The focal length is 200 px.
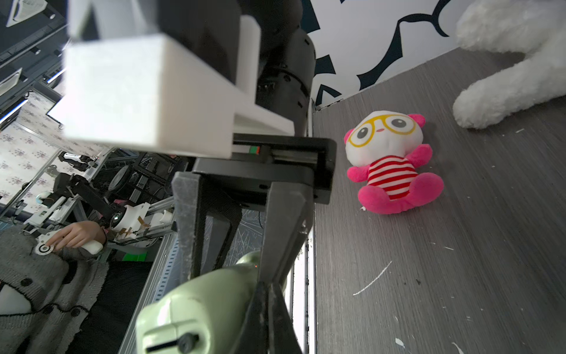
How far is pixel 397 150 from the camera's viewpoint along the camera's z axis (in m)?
0.33

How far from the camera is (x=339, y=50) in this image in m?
0.54

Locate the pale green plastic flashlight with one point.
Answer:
[196, 303]

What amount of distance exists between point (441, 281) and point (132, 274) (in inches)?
39.36

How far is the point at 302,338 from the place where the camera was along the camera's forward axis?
0.33 meters

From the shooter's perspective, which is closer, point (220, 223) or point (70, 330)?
point (220, 223)

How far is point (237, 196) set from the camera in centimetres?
14.8

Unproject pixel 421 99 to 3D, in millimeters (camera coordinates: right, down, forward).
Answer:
(319, -158, 421)

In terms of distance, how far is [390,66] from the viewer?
0.55 m

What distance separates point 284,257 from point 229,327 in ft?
0.12

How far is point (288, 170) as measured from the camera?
0.354 feet

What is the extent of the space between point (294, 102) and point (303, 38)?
0.05 m

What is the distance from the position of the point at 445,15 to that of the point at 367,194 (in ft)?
1.53

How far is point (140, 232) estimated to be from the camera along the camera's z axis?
77.4 centimetres

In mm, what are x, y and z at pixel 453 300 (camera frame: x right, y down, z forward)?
(232, 145, 254)

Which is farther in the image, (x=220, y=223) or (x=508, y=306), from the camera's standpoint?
(x=508, y=306)

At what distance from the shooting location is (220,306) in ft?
0.28

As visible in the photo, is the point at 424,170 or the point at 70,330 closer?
the point at 424,170
